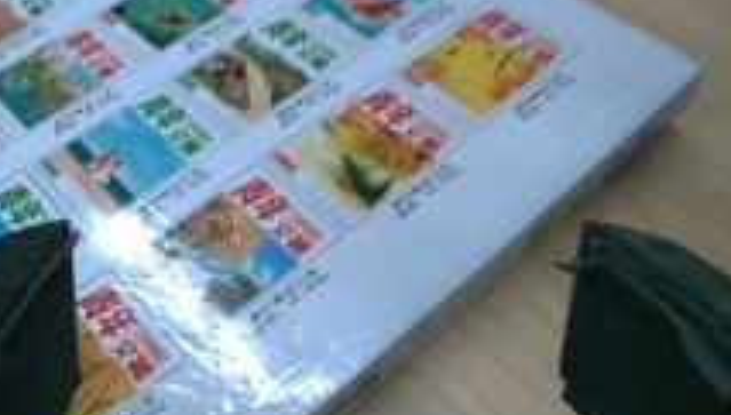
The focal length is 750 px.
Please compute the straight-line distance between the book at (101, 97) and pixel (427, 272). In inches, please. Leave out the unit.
3.2
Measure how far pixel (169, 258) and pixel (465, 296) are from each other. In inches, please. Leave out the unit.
2.2
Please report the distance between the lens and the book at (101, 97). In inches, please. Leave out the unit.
6.3
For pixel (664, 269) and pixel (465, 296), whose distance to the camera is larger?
pixel (465, 296)
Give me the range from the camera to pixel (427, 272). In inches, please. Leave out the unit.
5.4
